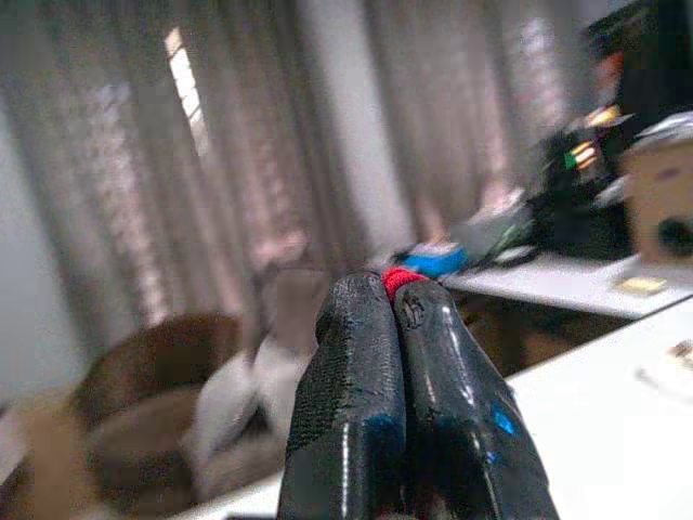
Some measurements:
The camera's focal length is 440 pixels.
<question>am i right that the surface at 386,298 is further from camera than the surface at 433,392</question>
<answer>yes</answer>
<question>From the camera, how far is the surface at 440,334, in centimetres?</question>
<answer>The camera is separated from the surface at 440,334 by 7.1 cm.</answer>
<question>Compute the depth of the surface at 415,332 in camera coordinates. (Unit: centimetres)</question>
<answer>Along the camera's viewing axis, the surface at 415,332 is 7.4 cm out.</answer>
